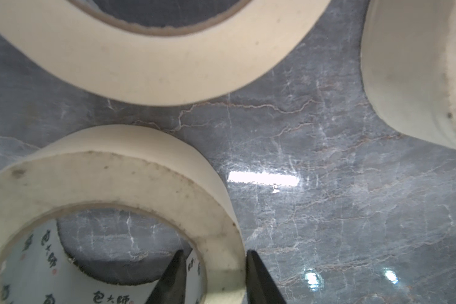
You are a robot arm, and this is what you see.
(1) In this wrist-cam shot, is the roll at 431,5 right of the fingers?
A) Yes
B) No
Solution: A)
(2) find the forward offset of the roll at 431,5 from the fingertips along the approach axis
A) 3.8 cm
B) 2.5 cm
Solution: B)
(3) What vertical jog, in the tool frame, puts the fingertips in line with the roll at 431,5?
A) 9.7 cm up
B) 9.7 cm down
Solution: A)
